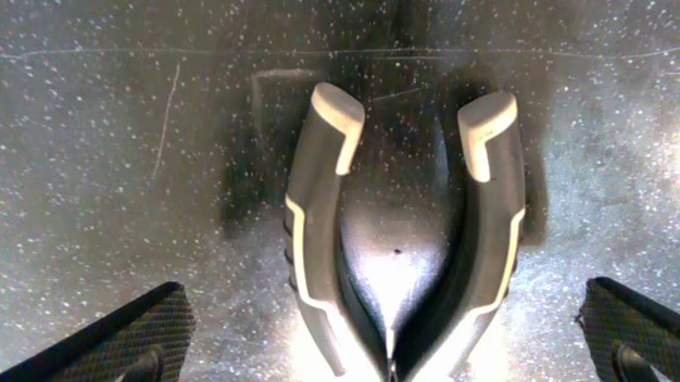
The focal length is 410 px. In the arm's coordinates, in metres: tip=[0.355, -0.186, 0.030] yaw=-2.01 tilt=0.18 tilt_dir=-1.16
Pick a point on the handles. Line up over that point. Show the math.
Handles: at (497, 209)
Going straight down, the gripper lands at: (374, 263)
Gap right in the image: about 0.027 m
Gap up in the image: about 0.024 m
Image right, in the arm's axes = (cos(yaw), sin(yaw)) = (cos(-2.01), sin(-2.01)) = (-0.425, -0.905)
Image up, in the arm's axes = (-sin(yaw), cos(yaw)) = (0.905, -0.425)
Move = gap right * image right + gap up * image up = 0.027 * (-0.425, -0.905) + 0.024 * (0.905, -0.425) = (0.010, -0.035) m
Goal = tip + move = (0.355, -0.186) + (0.010, -0.035) = (0.365, -0.221) m
Length of the move = sqrt(0.010^2 + (-0.035)^2) = 0.036 m
Lined up before moving (within 0.02 m)? 0.036 >= 0.02, so no
